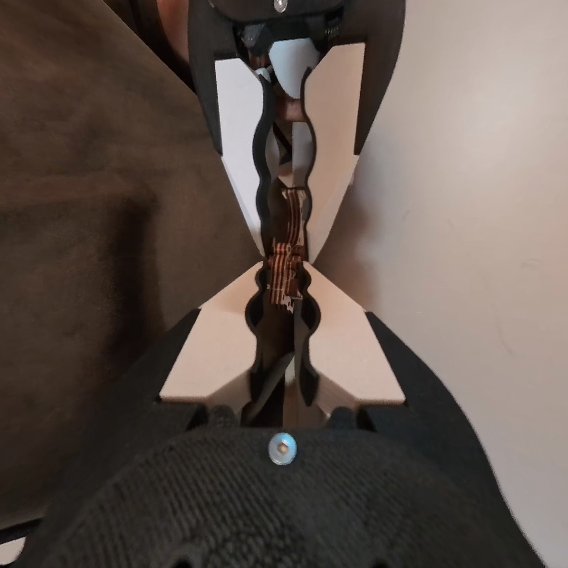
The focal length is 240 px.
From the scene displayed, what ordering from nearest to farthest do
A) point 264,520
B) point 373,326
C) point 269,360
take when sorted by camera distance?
point 264,520 < point 373,326 < point 269,360

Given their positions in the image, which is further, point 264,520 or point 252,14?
point 252,14

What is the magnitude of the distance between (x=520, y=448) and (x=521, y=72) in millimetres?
220

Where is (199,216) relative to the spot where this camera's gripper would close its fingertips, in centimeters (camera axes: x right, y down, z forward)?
(-7.3, -4.4, 5.4)

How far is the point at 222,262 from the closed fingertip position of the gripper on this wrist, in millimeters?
78

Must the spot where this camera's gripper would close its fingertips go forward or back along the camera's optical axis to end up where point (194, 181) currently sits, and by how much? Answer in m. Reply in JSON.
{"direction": "forward", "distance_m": 0.058}

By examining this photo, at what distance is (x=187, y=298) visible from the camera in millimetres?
191

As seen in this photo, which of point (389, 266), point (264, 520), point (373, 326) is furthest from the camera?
point (389, 266)

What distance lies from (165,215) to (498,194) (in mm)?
228

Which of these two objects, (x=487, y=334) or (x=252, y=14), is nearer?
(x=252, y=14)

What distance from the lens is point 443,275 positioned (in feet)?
0.483

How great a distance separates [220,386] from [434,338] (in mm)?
131

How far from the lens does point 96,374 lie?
13.8 centimetres

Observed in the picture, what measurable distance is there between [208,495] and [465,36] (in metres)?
0.296

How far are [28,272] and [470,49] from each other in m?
0.319

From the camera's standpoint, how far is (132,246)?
0.168 m

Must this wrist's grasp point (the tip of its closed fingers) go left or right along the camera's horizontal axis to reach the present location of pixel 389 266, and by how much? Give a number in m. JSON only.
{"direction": "right", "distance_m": 0.073}

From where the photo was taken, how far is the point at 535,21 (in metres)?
0.155

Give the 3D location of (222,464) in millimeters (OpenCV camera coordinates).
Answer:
(-12, 36, 47)

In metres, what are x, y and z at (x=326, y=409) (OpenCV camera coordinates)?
(0.013, 0.039, 0.075)

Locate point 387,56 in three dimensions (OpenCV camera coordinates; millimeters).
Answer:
(42, -93, 97)

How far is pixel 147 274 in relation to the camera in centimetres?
17.5

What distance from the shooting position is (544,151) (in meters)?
0.136

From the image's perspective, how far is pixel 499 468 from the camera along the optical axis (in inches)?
4.55

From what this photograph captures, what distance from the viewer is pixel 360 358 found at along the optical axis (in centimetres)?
7.4

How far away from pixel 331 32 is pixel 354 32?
0.52 inches
